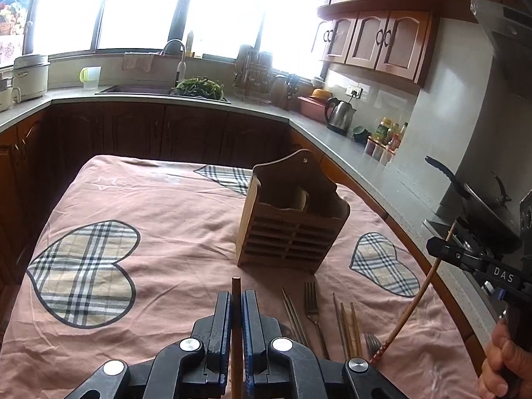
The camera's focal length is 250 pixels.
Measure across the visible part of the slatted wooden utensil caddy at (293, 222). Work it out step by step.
Actual size ≈ 18.7 cm
Endpoints: (284, 267), (309, 151)
Apparent size = √((309 − 284)² + (267 − 151)²) = 119 px
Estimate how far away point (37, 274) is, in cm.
27.3
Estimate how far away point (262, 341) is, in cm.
7.7
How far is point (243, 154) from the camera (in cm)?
145.2
